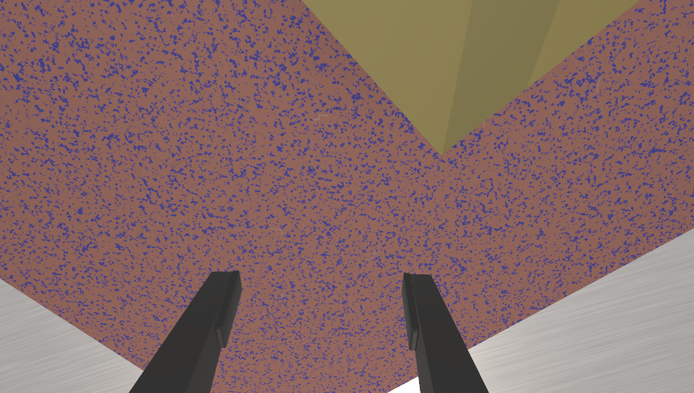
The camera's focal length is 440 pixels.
How far does the camera sit from point 306,297? In centimetres, please. Reply in plain English. Answer: The depth is 20.9 centimetres.
Where along the depth axis is point 553,146, counting from the camera? In centimetres, please. Reply in plain English. Answer: Point 553,146 sits about 17.2 centimetres away.
How far away does point 195,130 sit from the point where this was shot? In centimetres, please. Reply in plain English. Answer: Point 195,130 sits about 16.8 centimetres away.
closer one? point 169,181 / point 352,317
Reply in plain English. Answer: The closer one is point 169,181.
What's the camera's distance to point 691,239? In centimetres, please. Reply in plain English. Answer: Somewhere near 19.4 centimetres.
What's the range from the camera to point 403,137? In centimetres, please. Reply in plain English. Answer: Approximately 17.0 centimetres.
